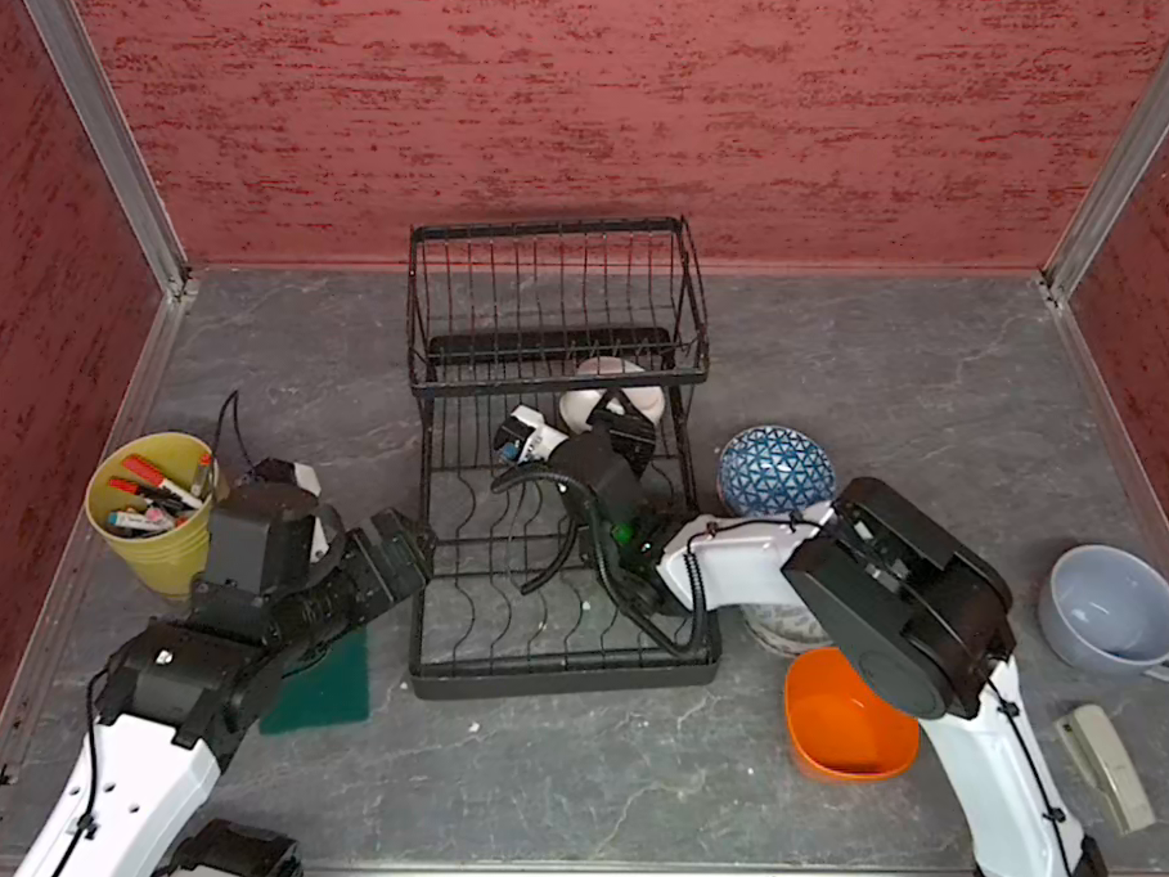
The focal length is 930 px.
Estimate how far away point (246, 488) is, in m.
0.625
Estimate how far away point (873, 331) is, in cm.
118.8
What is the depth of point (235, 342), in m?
1.163
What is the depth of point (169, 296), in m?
1.274
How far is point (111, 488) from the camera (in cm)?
86.5
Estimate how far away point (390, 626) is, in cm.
92.6
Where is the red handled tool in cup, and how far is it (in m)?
(162, 495), 0.903 m
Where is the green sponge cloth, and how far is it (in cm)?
(323, 691), 87.3 cm
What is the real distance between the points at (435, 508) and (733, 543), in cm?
42.2
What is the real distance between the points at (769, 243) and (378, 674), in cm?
72.3
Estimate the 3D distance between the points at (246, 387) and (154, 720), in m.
0.644
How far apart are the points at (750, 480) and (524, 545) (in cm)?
24.7
